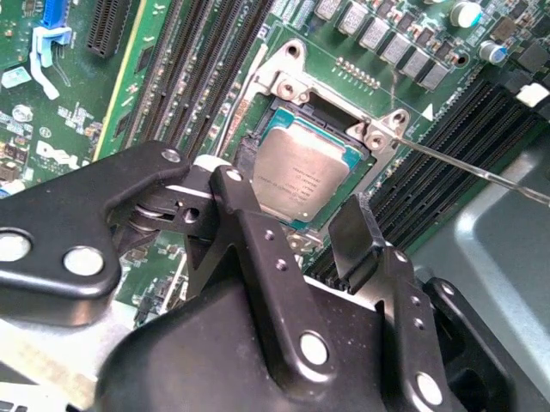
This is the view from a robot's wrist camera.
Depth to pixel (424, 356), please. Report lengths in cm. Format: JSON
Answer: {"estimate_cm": 7.5}
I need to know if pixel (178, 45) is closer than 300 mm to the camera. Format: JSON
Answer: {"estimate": true}
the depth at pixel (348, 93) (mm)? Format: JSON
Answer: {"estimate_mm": 146}
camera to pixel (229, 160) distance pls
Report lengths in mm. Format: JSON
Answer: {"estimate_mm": 163}
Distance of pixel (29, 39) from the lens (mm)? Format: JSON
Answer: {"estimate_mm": 120}
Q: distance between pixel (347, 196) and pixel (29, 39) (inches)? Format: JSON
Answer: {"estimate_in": 5.8}
